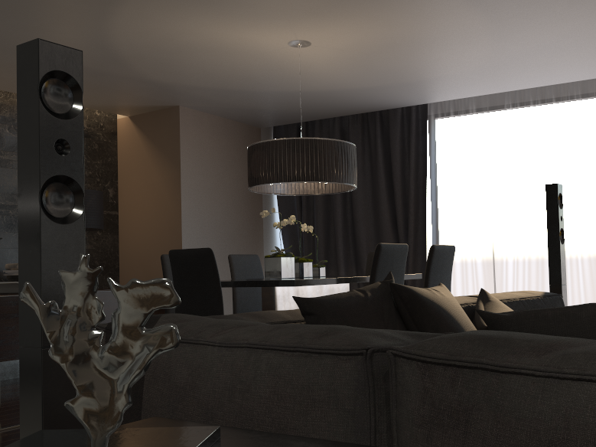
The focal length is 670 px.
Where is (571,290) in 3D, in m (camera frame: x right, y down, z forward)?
(2.71, 0.66, 6.43)

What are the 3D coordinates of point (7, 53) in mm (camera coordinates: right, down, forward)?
(-2158, -1267, 5372)

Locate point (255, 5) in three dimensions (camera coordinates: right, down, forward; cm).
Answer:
(-26, -138, 437)

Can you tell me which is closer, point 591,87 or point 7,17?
point 7,17

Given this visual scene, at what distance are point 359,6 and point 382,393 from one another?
360 centimetres

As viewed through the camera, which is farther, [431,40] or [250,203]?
[250,203]

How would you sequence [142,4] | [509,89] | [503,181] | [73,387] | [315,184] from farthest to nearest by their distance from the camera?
[503,181], [509,89], [315,184], [142,4], [73,387]

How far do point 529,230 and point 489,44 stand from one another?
7.67 feet

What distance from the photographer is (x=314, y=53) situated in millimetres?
5296

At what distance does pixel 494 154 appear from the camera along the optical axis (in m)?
6.93

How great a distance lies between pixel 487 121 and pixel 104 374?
21.6 ft

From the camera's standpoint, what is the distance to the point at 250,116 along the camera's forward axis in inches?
294

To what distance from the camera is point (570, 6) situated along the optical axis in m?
4.29

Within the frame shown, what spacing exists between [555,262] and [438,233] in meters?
3.58

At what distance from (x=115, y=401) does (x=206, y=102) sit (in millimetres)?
6125

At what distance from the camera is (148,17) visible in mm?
4589

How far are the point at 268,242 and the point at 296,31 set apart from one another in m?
3.61

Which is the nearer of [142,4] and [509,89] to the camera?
[142,4]

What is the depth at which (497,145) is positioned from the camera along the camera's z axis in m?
6.92

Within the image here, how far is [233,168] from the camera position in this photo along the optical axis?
7611 mm

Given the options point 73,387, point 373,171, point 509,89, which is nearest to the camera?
point 73,387

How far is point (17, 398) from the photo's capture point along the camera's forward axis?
4.82 metres

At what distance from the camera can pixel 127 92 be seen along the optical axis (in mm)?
6465
